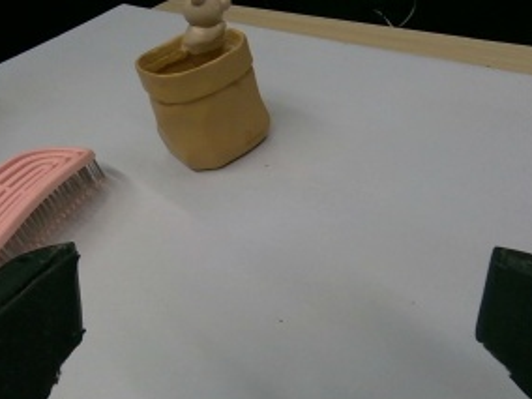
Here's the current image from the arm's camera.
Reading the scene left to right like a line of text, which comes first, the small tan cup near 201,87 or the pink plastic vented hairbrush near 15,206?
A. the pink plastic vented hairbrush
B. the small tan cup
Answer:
A
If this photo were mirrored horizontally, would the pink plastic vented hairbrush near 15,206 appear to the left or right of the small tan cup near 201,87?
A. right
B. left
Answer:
A
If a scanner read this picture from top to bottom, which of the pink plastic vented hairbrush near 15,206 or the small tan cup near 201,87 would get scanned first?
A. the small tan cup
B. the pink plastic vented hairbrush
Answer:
A
